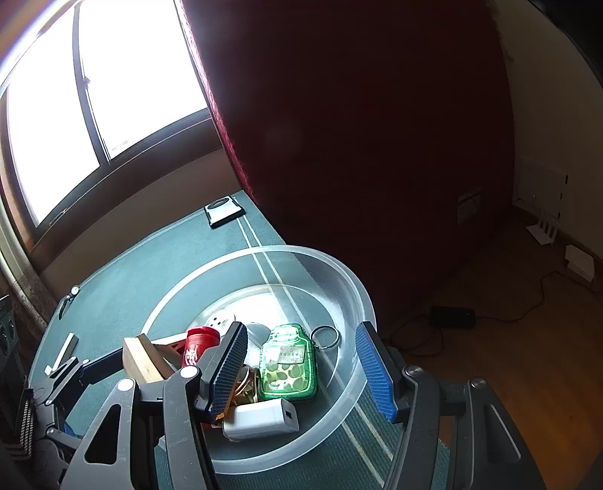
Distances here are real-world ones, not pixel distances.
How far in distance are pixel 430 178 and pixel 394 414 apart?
835mm

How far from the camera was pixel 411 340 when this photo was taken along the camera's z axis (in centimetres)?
81.8

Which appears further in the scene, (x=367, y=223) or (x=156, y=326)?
(x=367, y=223)

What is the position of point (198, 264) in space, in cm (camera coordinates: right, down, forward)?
(-16.3, -0.2, 34.2)

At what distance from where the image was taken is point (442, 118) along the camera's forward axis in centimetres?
60.0

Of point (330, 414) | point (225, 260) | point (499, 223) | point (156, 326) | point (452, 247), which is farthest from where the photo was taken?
point (499, 223)

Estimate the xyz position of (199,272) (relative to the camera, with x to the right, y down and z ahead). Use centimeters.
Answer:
(-12.1, 0.9, 25.5)

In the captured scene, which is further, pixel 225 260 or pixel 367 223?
pixel 367 223

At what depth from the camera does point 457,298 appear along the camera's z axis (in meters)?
0.881

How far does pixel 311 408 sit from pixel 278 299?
122 mm

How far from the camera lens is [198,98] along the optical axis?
63.8 centimetres

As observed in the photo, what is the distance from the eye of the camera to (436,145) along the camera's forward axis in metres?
0.638

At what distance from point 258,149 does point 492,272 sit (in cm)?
120.5

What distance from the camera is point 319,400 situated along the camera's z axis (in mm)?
149

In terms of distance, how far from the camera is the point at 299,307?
22.5 centimetres

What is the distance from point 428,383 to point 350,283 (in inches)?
4.92

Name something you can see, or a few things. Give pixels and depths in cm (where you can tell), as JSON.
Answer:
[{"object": "white charger", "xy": [260, 415], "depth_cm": 11.9}, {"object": "small keychain", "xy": [69, 298]}, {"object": "green jar-shaped keychain", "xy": [288, 364], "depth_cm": 15.7}, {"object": "bowl", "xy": [350, 298], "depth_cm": 18.3}]

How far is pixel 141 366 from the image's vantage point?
0.125 metres
